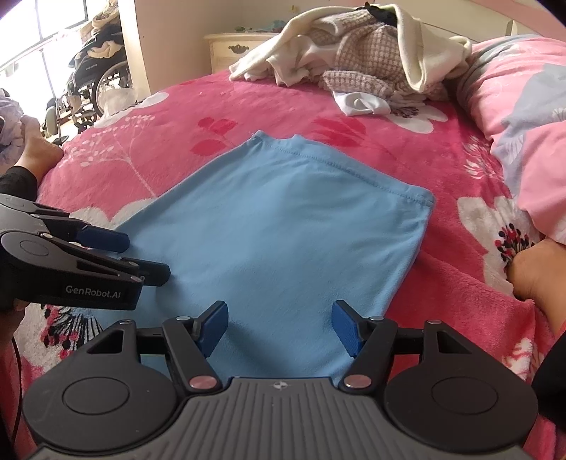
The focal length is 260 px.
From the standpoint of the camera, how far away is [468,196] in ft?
0.899

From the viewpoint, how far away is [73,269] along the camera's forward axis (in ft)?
0.311

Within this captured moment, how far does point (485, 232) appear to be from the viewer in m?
0.235

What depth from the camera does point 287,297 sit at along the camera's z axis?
17.1 cm

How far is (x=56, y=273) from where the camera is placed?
8.5cm

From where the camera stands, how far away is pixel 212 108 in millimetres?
431

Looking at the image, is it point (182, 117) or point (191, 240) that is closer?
point (191, 240)

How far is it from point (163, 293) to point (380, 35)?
1.900 ft

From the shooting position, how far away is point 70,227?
157mm

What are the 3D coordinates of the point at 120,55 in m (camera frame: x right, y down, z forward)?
(-1.077, -1.252, 1.168)

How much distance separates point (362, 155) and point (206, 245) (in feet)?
0.749

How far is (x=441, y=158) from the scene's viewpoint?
33.0 centimetres

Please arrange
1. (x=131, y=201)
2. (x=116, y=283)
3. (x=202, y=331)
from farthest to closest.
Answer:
1. (x=131, y=201)
2. (x=116, y=283)
3. (x=202, y=331)

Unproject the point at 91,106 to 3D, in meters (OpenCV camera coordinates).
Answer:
(-1.373, -0.980, 1.335)

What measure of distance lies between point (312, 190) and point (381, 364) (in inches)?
7.79

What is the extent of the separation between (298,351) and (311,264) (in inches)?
2.51

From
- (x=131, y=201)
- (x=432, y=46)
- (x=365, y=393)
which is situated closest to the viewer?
(x=365, y=393)

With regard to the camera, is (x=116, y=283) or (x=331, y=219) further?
(x=331, y=219)

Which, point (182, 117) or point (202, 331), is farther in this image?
point (182, 117)

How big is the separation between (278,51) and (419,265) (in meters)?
0.538

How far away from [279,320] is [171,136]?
0.342m

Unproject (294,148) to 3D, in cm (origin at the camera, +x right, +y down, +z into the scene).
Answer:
(1.6, -10.8, 29.0)

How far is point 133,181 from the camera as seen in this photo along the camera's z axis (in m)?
0.290
